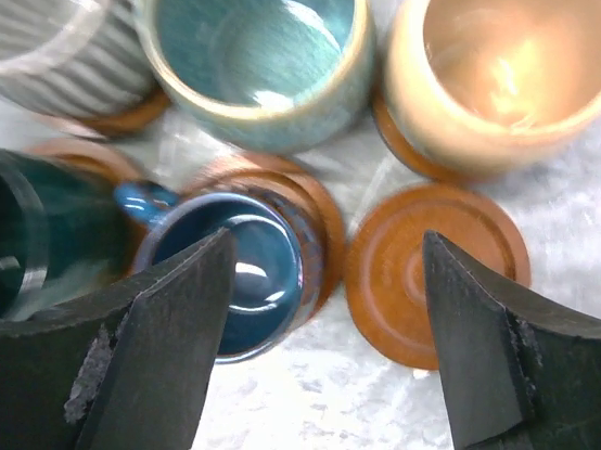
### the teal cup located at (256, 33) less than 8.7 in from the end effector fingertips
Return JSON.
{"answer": true}

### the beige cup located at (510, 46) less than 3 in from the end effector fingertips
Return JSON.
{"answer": false}

